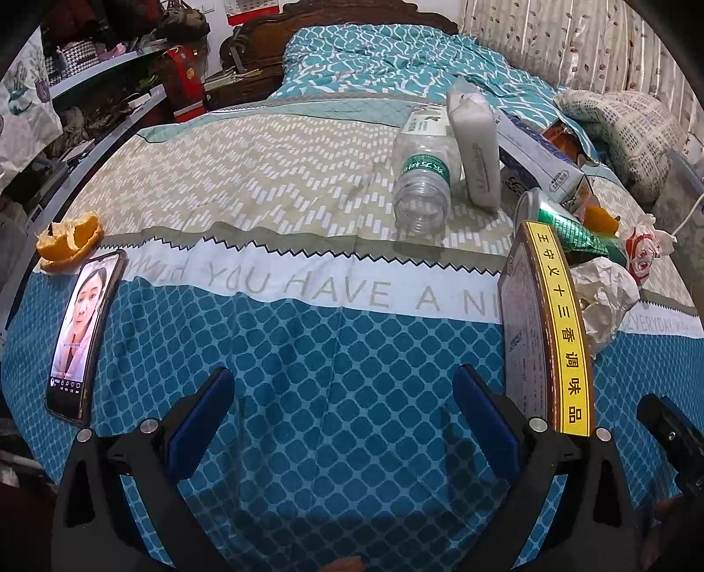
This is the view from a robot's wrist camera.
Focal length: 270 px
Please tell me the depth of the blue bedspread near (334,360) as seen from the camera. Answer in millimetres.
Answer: 147 mm
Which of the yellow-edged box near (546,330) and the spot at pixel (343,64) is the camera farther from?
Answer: the spot at pixel (343,64)
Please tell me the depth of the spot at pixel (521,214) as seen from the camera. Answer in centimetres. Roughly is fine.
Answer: 17 cm
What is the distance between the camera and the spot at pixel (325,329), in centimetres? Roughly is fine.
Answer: 16 cm
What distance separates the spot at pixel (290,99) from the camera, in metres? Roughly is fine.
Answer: 0.42 m
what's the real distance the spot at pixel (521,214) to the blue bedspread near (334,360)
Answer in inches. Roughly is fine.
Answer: 7 in
